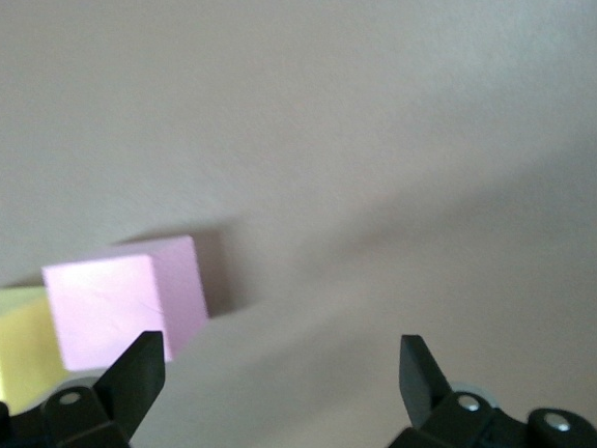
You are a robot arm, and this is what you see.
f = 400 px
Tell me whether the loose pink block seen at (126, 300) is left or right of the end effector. left
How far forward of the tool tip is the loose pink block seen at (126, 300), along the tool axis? about 5.0 centimeters
